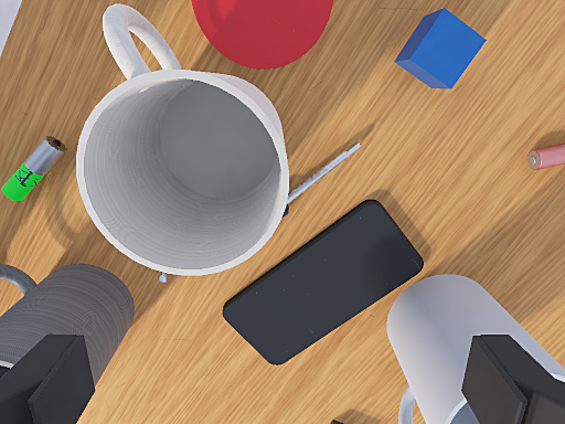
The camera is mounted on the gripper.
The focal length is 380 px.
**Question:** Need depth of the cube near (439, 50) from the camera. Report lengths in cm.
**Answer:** 21.7 centimeters

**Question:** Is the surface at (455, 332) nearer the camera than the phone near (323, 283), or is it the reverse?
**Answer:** the surface at (455, 332)

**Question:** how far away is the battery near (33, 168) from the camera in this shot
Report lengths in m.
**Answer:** 0.251 meters

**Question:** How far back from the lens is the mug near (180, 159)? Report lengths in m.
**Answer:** 0.261 meters

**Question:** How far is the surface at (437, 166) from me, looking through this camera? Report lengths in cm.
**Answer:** 27.1 centimeters

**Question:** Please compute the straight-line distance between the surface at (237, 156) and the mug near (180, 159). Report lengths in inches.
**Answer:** 1.5 inches

